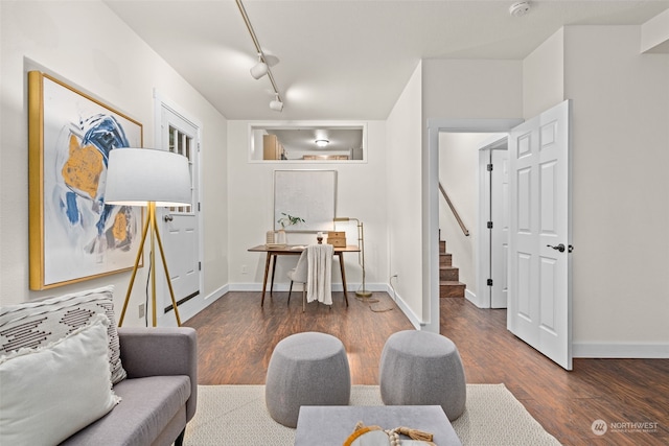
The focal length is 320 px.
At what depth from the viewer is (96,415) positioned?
1.08 m

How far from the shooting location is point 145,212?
2.69 m

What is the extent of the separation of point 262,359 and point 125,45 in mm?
2668

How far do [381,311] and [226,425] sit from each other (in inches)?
96.0

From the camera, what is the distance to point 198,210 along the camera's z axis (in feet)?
12.8

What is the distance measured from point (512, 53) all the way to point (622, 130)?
112cm

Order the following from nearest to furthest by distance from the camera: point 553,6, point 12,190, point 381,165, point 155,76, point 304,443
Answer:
point 304,443 → point 12,190 → point 553,6 → point 155,76 → point 381,165

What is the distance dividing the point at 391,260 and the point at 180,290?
279 centimetres

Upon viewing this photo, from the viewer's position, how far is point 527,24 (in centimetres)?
252

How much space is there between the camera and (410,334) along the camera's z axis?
1.97m

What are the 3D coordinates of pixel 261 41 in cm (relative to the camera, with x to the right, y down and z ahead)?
(-61, -154, 273)

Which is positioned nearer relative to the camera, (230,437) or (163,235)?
(230,437)

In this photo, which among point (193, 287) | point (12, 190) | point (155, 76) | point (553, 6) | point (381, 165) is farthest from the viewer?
point (381, 165)

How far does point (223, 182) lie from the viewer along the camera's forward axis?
478 cm

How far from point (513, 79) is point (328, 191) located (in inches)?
109

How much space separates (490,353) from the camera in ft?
8.82

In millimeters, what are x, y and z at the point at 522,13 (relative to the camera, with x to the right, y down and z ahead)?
(1350, -1512, 2330)

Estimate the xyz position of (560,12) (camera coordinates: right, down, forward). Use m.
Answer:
(1.66, -1.55, 2.38)

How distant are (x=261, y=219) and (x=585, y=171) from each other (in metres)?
3.98

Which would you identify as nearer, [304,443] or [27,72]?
[304,443]

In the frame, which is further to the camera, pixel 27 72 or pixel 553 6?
pixel 553 6

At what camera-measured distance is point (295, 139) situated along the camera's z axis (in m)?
6.59

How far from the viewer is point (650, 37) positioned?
248cm
